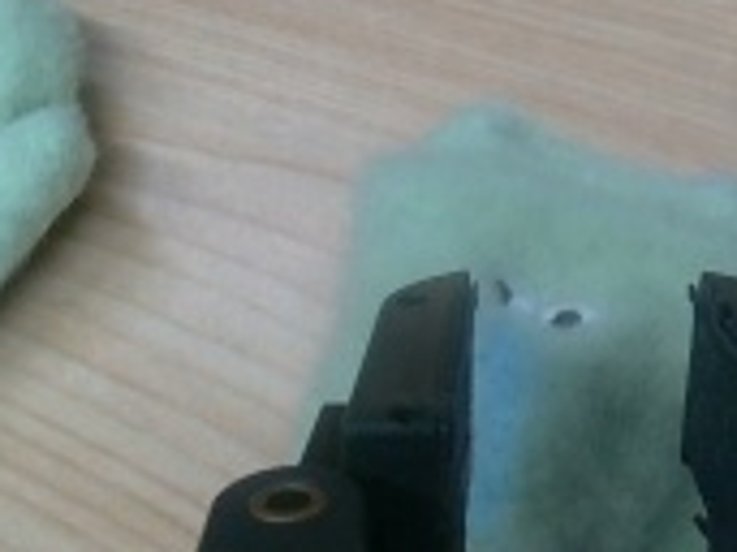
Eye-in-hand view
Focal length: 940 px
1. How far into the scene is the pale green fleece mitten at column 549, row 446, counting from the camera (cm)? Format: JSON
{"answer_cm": 11.2}
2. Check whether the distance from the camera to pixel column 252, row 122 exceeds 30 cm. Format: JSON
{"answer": false}
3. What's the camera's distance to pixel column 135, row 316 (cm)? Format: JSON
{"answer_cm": 18.0}
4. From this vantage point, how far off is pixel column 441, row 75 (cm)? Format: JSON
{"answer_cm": 19.4}
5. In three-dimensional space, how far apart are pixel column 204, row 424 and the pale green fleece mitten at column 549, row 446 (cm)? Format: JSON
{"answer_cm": 7.5}
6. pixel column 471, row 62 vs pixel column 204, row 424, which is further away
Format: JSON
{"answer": "pixel column 471, row 62"}
